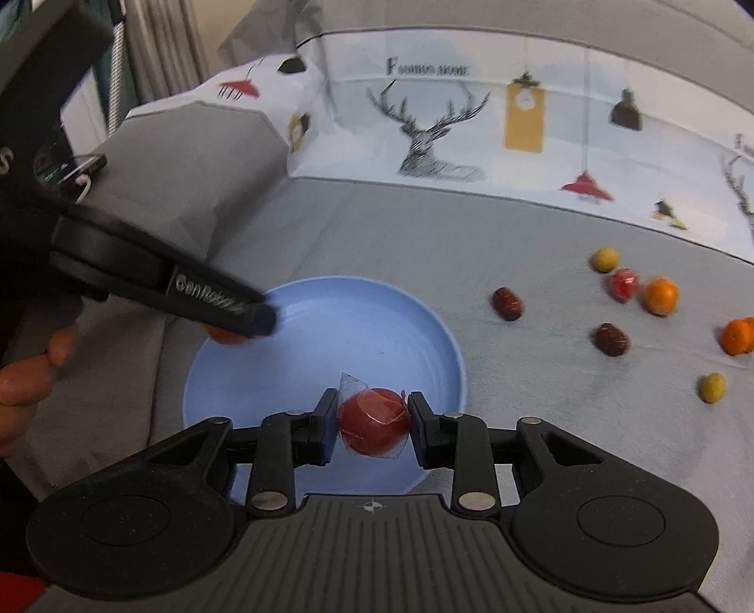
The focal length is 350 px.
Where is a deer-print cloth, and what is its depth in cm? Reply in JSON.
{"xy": [438, 142], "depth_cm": 48.5}
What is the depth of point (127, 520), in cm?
4.2
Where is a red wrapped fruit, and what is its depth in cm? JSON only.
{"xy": [375, 420], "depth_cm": 12.4}
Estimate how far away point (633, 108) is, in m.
0.355
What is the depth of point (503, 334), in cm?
27.3
